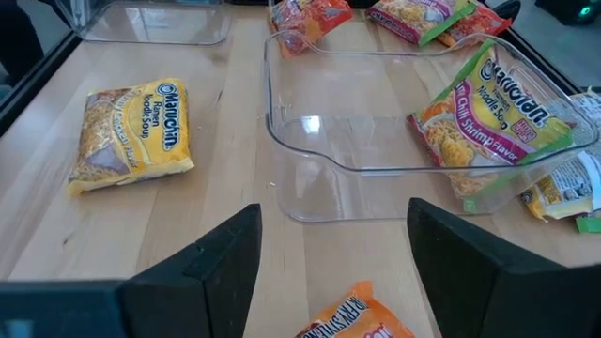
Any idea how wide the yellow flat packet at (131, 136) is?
Roughly 4.0 inches

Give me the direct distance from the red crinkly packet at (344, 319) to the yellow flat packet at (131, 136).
Roughly 9.7 inches

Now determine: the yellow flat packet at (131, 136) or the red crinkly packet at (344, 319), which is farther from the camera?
The yellow flat packet

